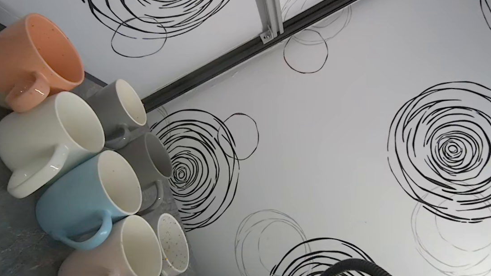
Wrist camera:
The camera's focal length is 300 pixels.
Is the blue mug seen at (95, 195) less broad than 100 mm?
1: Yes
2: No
1
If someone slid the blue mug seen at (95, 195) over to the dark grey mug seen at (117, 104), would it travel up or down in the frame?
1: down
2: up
2
